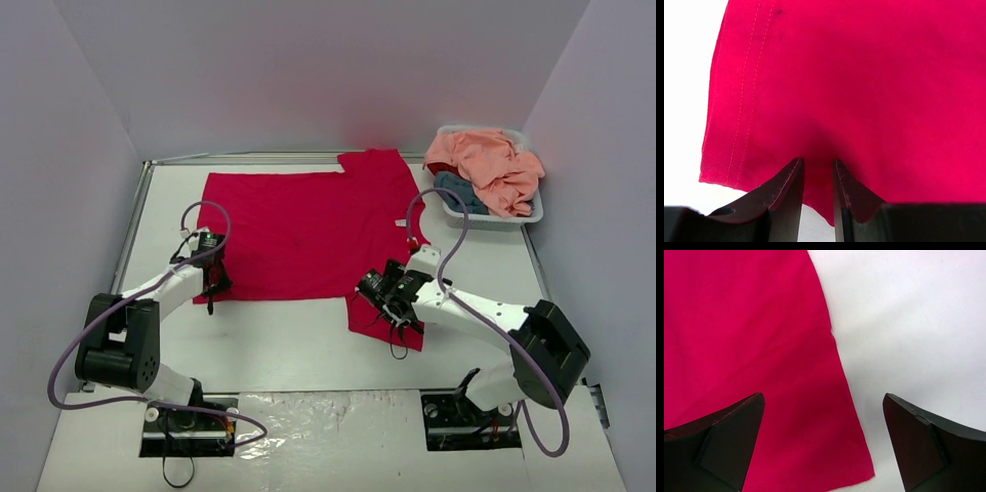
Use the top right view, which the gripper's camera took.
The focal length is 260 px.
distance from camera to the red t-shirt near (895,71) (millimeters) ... 140
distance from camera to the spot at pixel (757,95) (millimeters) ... 142
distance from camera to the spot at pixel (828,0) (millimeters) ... 131
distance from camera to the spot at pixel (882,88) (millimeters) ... 142
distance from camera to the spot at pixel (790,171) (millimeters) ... 119
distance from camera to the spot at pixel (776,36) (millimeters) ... 135
